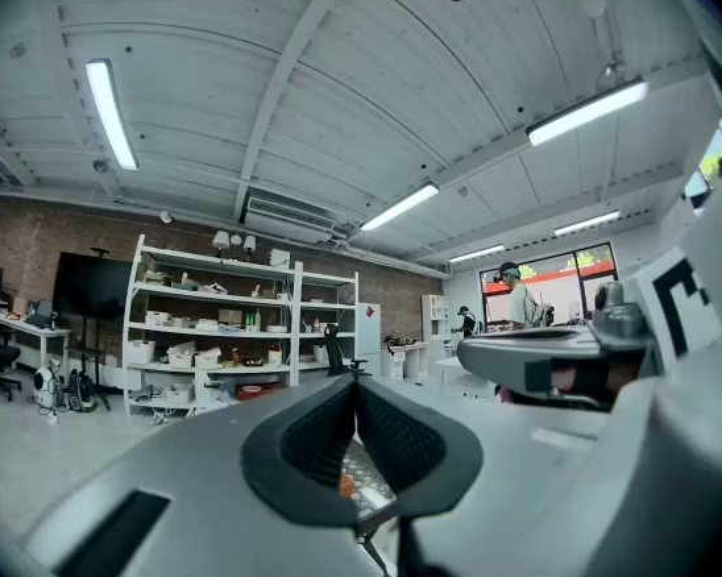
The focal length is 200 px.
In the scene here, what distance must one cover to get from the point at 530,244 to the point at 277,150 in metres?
5.524

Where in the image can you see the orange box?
(345, 480)

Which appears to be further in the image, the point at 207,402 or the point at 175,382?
the point at 175,382

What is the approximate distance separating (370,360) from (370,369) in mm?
150

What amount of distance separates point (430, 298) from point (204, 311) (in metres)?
4.621

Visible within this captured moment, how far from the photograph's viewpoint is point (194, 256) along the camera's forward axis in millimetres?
1797

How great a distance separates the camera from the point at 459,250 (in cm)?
450.0

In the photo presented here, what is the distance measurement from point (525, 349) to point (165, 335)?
314.8 cm

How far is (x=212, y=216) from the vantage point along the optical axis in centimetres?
230.8

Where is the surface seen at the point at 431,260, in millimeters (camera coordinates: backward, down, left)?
(-5121, -740, -1878)

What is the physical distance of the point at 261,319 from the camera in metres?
2.696

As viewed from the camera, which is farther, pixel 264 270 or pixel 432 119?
pixel 264 270

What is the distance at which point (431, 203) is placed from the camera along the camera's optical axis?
105.57 inches

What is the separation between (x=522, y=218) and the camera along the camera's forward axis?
2774mm

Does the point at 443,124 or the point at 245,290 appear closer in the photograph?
the point at 443,124

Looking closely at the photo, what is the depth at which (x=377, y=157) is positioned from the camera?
1.854 m

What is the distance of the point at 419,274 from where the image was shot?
5.173m

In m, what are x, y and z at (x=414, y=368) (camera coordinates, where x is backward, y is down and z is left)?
(-3.883, 1.628, -1.093)
